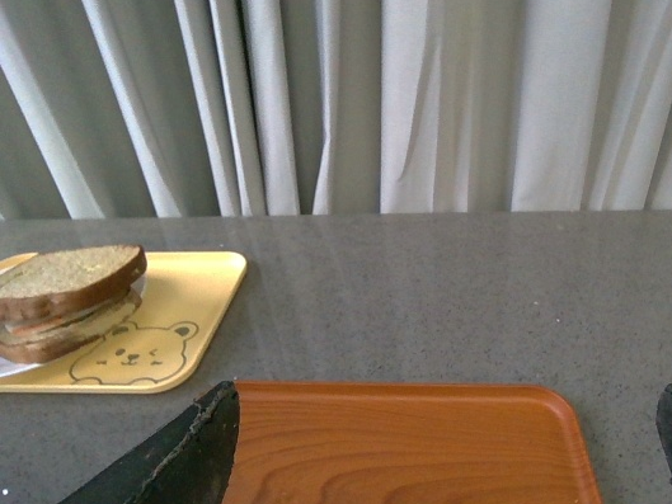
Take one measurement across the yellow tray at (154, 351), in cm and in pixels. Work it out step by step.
True span ≈ 23.3 cm
Opposite edges: (70, 392), (243, 256)
Span in pixels = √((243 - 70)² + (392 - 256)²) = 220 px
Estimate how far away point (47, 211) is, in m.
0.757
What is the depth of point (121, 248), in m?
0.518
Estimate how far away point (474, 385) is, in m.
0.439
